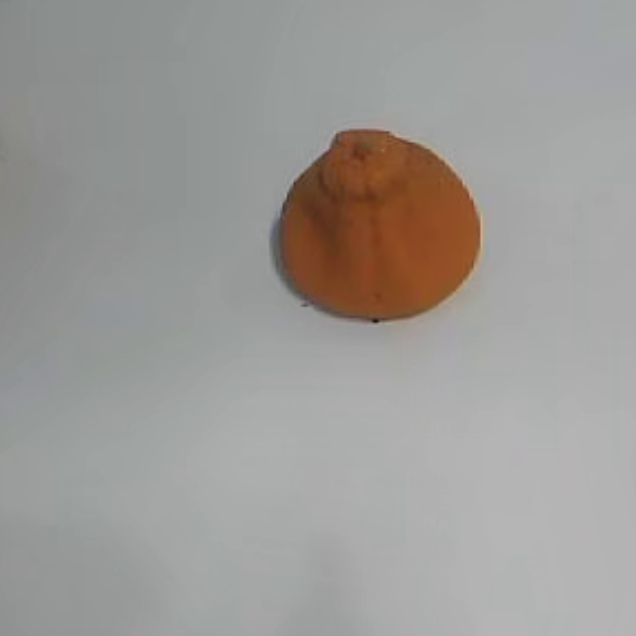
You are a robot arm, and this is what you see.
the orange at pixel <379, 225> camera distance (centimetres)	49.9
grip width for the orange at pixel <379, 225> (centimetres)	9.4
